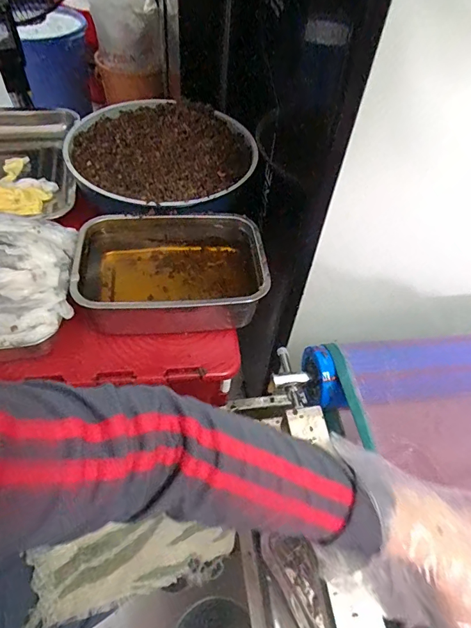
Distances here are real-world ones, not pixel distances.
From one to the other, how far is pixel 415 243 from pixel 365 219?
0.091m

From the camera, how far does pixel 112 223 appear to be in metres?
0.514

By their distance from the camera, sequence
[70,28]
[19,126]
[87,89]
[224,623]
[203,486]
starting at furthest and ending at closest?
[87,89] > [70,28] > [19,126] > [224,623] > [203,486]

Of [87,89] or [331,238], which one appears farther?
[87,89]

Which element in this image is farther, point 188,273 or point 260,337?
point 260,337

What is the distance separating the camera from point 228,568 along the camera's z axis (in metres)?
0.738

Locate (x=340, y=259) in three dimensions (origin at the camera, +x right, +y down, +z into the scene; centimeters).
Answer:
(12.5, -6.5, 50.3)

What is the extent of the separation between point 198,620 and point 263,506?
0.392m

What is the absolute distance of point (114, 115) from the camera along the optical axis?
62.3 cm

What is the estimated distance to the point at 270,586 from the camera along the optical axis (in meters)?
0.539

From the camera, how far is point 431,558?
27.9cm

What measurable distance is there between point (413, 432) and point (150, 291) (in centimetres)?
46.7

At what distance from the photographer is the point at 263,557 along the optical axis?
21.23 inches

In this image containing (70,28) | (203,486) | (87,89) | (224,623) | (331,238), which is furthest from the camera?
(87,89)

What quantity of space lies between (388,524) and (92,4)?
59.96 inches

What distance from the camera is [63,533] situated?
0.718 ft

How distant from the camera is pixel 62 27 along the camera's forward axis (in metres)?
1.171

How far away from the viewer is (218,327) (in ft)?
1.661

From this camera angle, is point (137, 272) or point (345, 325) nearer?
point (137, 272)

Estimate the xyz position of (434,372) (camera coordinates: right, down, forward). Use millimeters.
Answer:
(225, 66, 478)

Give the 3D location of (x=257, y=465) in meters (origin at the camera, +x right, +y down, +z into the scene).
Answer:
(0.014, 0.094, 0.261)

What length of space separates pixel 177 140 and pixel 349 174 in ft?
0.879

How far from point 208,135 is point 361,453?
443 mm
